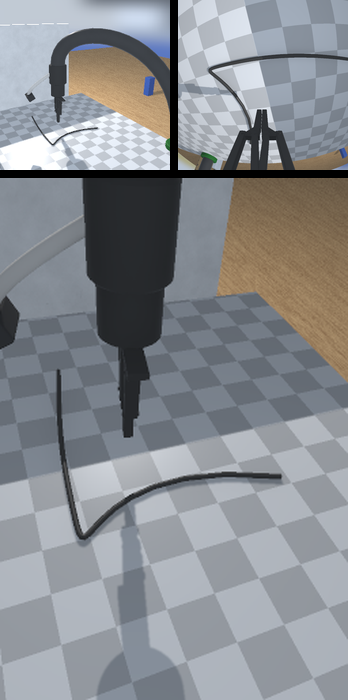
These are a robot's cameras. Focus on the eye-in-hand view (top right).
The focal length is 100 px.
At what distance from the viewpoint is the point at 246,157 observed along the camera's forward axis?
0.337m

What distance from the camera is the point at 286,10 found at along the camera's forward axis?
0.402 feet

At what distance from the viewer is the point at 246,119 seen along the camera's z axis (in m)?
0.226

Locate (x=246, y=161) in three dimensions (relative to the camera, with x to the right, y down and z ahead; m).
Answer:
(-0.076, 0.340, 0.364)

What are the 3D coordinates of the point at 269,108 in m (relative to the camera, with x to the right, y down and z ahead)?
(0.013, 0.049, 0.206)

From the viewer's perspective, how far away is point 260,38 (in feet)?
0.479

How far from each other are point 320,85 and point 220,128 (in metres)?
0.267

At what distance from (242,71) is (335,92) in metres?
0.189

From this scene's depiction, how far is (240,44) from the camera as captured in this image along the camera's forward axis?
15.2cm

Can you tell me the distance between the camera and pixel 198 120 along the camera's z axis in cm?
25.2

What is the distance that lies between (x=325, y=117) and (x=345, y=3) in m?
0.250

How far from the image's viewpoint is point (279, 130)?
237 mm

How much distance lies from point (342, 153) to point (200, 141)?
2.414 metres

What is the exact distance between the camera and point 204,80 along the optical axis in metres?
0.187

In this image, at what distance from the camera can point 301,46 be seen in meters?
0.146

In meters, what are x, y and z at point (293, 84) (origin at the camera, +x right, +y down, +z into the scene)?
(0.054, -0.001, 0.177)

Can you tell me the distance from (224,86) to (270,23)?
13.9 cm
